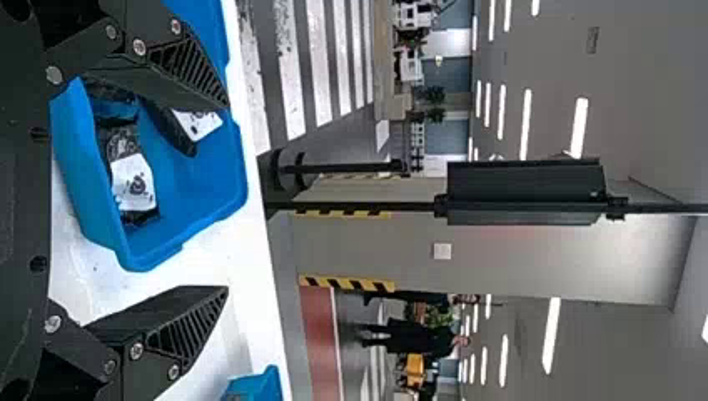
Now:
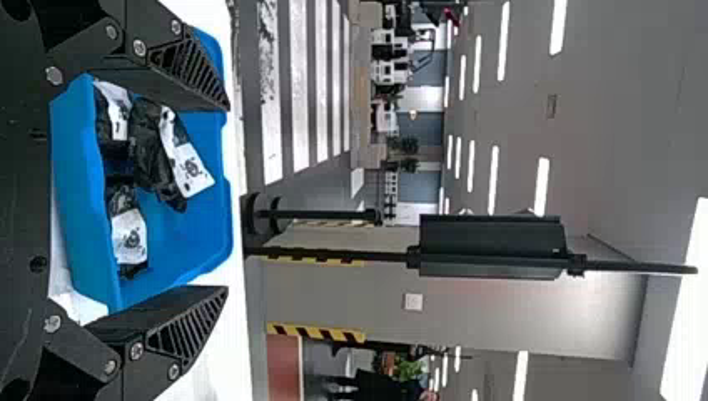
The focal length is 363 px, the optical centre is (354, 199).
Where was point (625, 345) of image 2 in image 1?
[666, 290]
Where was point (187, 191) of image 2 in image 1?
[195, 134]
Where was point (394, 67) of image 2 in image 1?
[418, 10]
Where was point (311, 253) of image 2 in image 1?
[338, 206]
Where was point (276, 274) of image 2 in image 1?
[304, 229]
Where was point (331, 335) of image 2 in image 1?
[361, 285]
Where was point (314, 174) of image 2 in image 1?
[338, 128]
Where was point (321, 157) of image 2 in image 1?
[344, 110]
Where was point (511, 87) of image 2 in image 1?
[546, 21]
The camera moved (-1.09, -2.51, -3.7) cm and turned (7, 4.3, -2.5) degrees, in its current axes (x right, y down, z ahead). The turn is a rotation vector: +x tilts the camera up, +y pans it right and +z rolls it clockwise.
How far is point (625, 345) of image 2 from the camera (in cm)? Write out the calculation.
In image 1: (666, 290)
Lens distortion: small
With the camera's turn undone = (666, 290) rotated by (-7, -4.3, 2.5) degrees = (627, 345)
Disparity in x = 627 - 625 = 2 px, too small to triangulate
Depth ~ 249.0 cm
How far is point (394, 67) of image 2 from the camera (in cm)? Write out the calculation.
In image 1: (418, 10)
Lens distortion: small
With the camera's turn undone = (418, 10) rotated by (-7, -4.3, 2.5) degrees = (394, 67)
Disparity in x = 394 - 394 = 0 px, too small to triangulate
Depth ~ 950.8 cm
